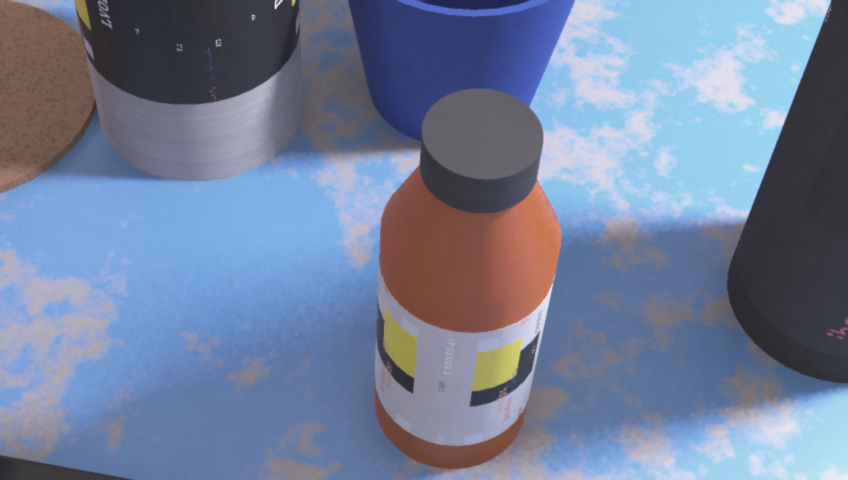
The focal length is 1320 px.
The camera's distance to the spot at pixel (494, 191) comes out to 31.7 centimeters.
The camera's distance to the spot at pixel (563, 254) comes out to 46.2 centimeters.
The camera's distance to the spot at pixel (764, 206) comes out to 41.5 centimeters.
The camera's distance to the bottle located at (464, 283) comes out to 33.5 centimeters.
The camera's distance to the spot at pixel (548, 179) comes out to 48.3 centimeters.
